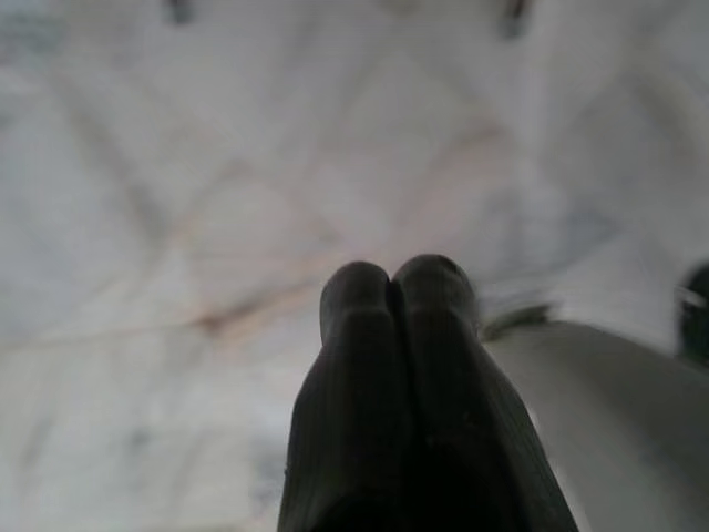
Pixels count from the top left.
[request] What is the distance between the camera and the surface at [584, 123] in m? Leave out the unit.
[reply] 0.74
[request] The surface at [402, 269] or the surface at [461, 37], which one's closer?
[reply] surface at [402, 269]
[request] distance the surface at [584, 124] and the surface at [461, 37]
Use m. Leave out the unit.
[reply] 0.24
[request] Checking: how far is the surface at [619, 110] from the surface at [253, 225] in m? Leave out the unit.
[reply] 0.62
